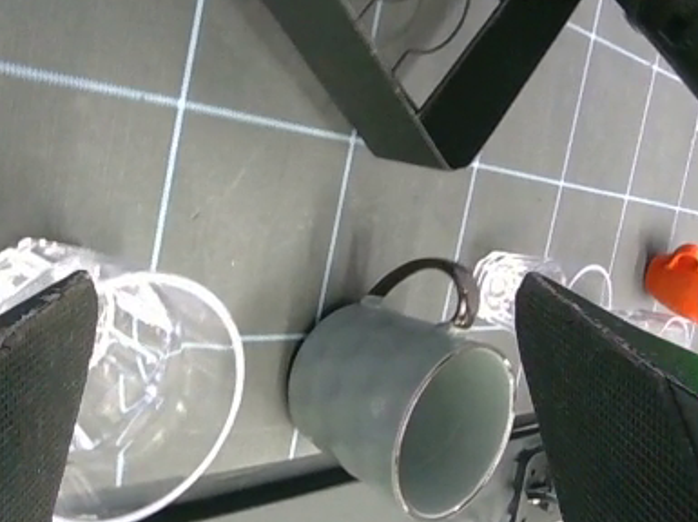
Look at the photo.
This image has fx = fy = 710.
In a straight line, how far is the grey handled mug from the fingertips, in centimetres?
18.8 cm in a straight line.
